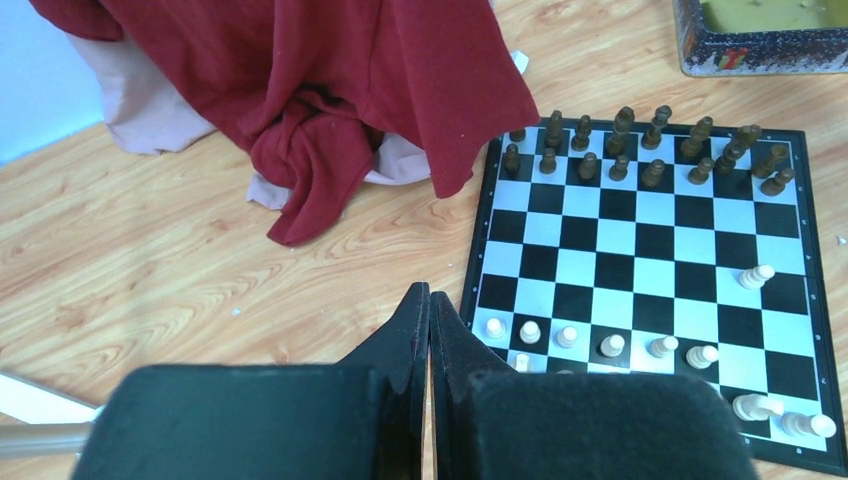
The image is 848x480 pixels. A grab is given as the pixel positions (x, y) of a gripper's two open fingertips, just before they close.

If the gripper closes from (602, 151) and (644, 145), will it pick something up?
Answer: No

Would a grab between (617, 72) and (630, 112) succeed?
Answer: No

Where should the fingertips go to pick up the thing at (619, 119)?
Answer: [[591, 136], [646, 131]]

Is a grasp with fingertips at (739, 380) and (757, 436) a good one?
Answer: Yes

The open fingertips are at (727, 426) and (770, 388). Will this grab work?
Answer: Yes

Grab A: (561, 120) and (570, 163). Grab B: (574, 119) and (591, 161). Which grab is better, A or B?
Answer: B

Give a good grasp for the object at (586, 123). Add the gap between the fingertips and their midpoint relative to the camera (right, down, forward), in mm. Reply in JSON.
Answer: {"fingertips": [[564, 140], [597, 140]], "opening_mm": 30, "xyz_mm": [141, -98, 407]}

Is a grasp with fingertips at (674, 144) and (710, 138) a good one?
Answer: Yes

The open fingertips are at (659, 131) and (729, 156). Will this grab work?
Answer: No

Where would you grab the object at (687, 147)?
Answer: [[684, 129], [704, 157]]

